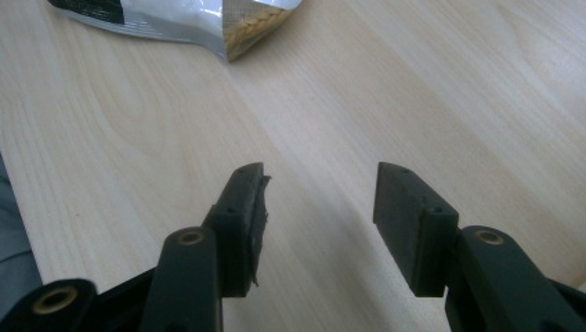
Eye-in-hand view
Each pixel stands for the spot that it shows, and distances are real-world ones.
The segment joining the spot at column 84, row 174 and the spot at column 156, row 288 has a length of 11 cm.
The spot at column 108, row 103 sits 15 cm from the camera.
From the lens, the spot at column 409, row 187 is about 8 cm away.
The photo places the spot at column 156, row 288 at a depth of 5 cm.
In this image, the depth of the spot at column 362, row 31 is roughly 16 cm.
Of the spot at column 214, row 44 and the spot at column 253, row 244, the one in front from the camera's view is the spot at column 253, row 244.
